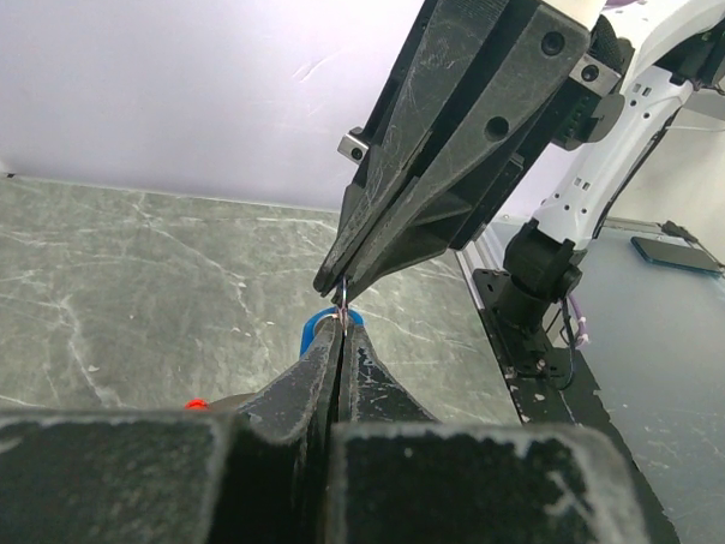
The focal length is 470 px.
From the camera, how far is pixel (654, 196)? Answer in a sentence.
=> The camera is separated from pixel (654, 196) by 94.6cm.
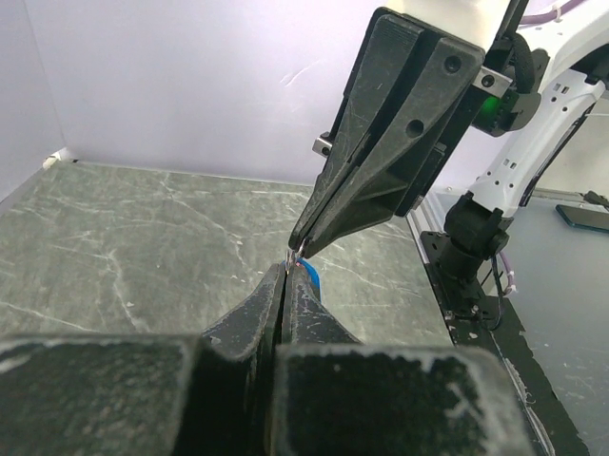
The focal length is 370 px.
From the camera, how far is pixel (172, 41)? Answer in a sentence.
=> The camera is separated from pixel (172, 41) by 66.3cm.
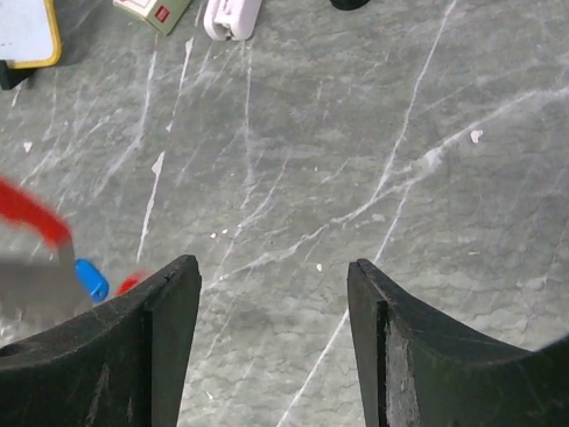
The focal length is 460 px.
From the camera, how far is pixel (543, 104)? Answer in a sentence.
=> The camera is separated from pixel (543, 104) by 29.9cm.
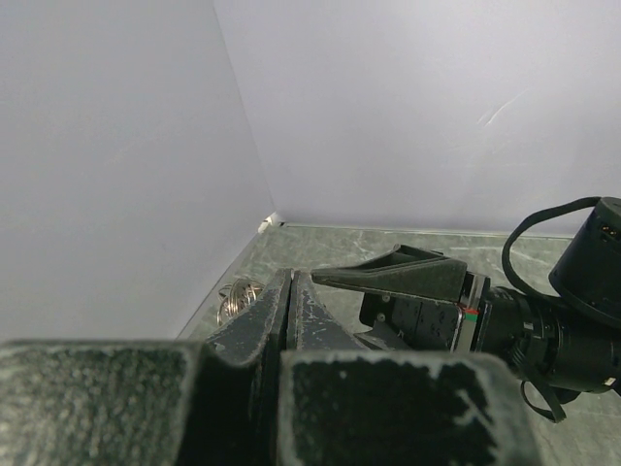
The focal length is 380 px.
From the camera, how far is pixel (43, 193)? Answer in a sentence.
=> The camera is separated from pixel (43, 193) by 44.1cm.
